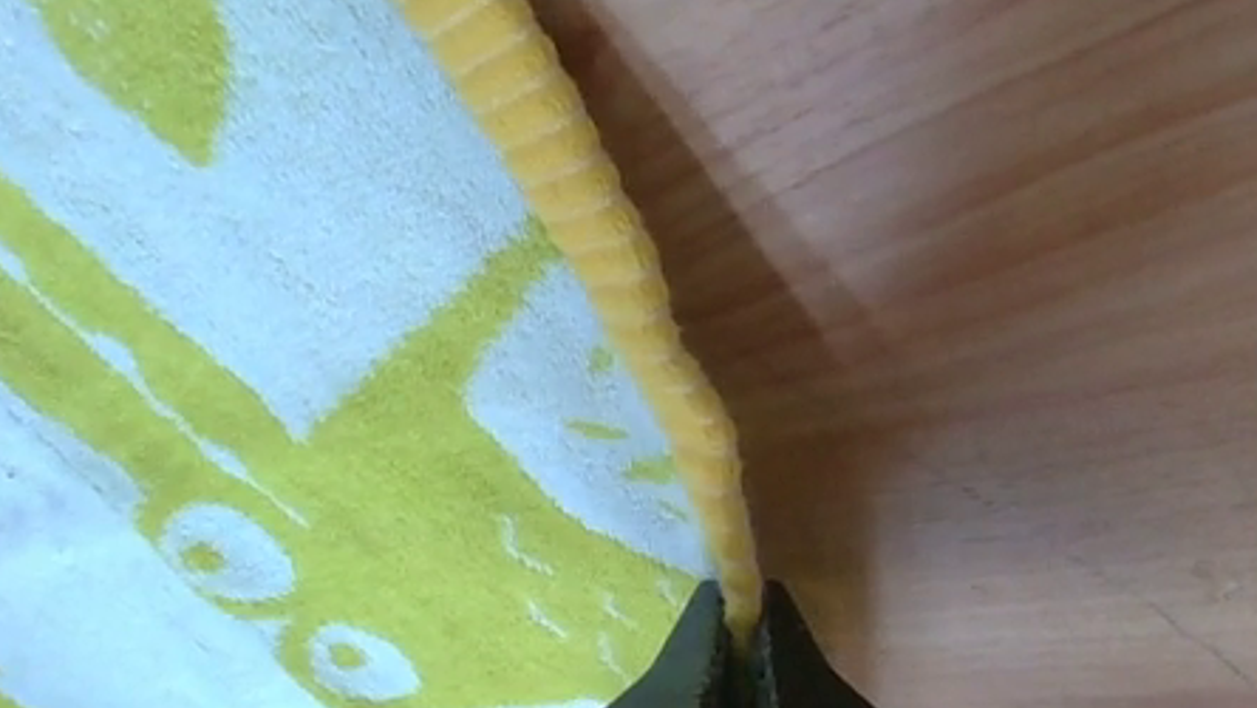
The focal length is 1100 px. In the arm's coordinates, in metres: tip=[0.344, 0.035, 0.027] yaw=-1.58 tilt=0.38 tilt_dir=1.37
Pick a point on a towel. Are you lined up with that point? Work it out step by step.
Towel: at (298, 434)
Spot straight below the gripper: (768, 563)
Error right in the image ≈ -0.076 m
Error up in the image ≈ 0.002 m
Image right, in the arm's axes = (cos(yaw), sin(yaw)) = (cos(-1.58), sin(-1.58)) = (-0.009, -1.000)
Image up, in the arm's axes = (-sin(yaw), cos(yaw)) = (1.000, -0.009)
Move = error right · image right + error up · image up = -0.076 · (-0.009, -1.000) + 0.002 · (1.000, -0.009) = (0.003, 0.076) m
Goal = tip + move = (0.344, 0.035) + (0.003, 0.076) = (0.347, 0.111) m
Distance to move = √(0.003² + 0.076²) = 0.076 m
Lined up (within 0.02 m)? 0.076 ≥ 0.02, so no
